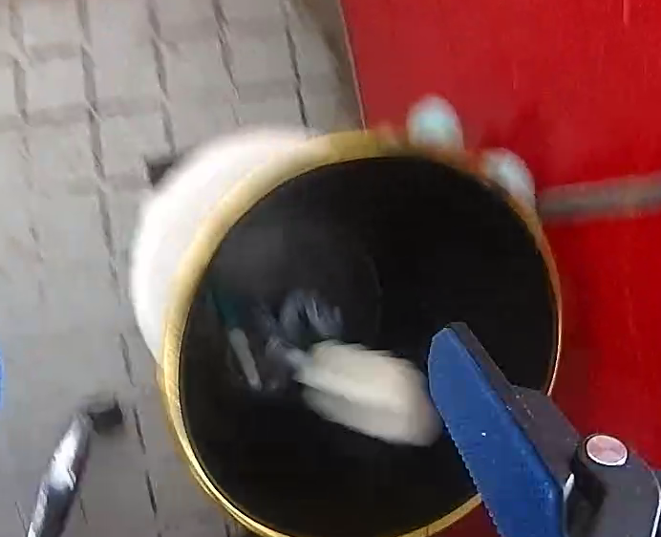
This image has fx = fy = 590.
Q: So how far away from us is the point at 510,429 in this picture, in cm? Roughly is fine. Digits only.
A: 9
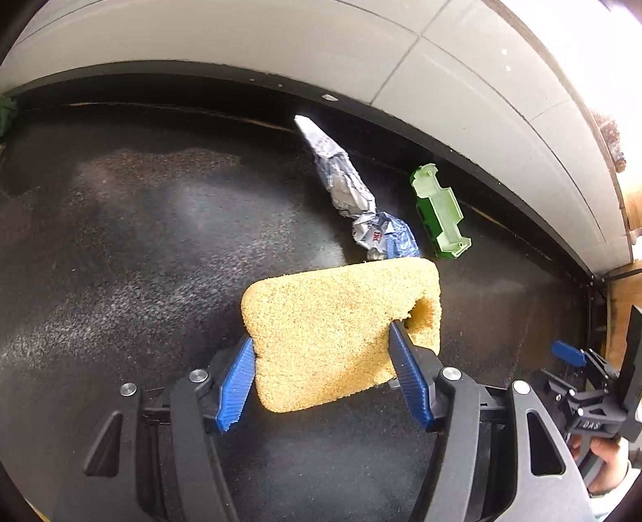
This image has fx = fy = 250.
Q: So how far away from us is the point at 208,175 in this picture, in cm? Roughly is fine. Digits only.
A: 15
